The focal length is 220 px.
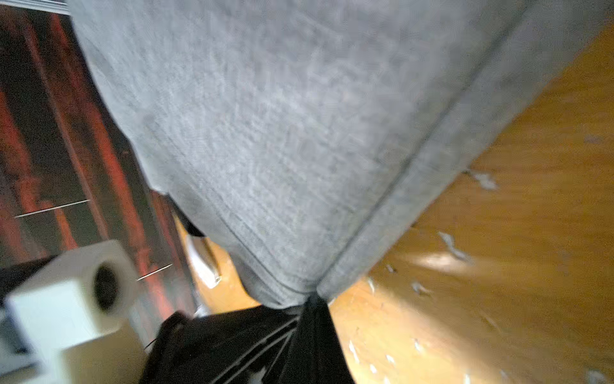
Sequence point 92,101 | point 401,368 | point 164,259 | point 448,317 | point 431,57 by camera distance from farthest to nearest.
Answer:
point 164,259 → point 92,101 → point 401,368 → point 448,317 → point 431,57

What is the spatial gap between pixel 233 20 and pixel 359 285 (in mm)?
108

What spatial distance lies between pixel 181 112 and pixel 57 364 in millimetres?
105

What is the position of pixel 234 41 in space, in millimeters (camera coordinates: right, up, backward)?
(-21, 40, -62)

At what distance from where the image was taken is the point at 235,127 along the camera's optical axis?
7.4 cm

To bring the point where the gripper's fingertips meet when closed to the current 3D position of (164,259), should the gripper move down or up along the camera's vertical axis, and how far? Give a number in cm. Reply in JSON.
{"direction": "down", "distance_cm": 14.5}

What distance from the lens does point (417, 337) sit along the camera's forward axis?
0.089 m

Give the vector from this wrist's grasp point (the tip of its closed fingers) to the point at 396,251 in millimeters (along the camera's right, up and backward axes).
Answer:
(34, 29, 11)

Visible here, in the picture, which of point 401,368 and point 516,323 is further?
point 401,368

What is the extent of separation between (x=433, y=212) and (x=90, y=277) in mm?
129

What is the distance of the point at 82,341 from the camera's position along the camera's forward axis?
0.085 m

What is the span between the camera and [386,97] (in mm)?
50

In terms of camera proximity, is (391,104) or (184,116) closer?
(391,104)

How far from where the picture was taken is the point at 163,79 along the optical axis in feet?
0.306

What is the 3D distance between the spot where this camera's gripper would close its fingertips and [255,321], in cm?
4.2

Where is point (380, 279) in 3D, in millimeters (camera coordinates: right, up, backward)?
(32, -36, -94)

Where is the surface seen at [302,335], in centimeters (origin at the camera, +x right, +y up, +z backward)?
(-0.1, -4.6, -7.3)

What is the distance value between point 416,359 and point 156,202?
739 mm

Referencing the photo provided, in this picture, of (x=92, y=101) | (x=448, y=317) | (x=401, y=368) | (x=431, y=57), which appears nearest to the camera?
(x=431, y=57)

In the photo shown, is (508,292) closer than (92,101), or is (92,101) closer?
(508,292)

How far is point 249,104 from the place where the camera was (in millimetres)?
67

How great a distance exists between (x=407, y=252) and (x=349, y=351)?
82 mm

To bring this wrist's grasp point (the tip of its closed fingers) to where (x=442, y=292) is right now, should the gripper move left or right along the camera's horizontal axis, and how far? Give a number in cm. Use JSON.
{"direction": "right", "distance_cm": 4.7}

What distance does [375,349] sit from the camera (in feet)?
0.358

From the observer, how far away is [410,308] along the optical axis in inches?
3.43

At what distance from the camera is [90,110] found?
1.792 feet

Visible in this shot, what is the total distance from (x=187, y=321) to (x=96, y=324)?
0.044m
